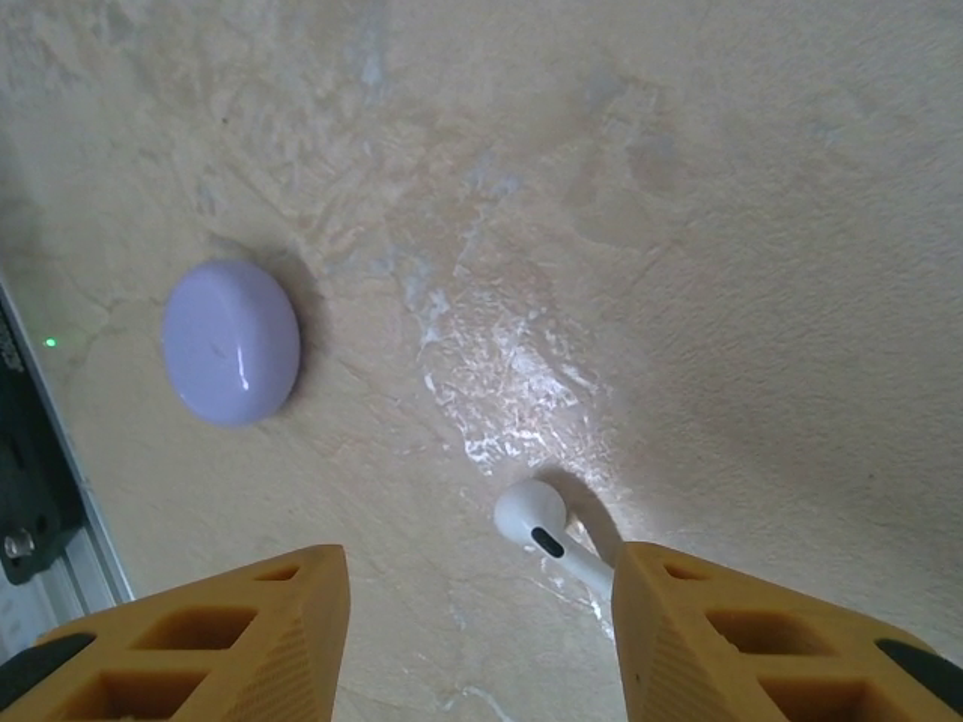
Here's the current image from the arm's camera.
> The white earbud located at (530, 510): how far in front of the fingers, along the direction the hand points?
30 mm
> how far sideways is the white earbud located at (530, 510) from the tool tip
10 mm to the right
